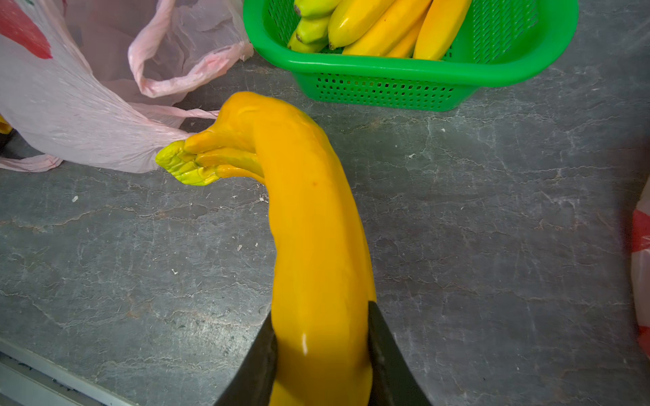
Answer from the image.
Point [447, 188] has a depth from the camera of 24.6 cm.
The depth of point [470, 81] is 18.1 cm.
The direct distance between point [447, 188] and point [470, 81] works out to 10.3 cm.
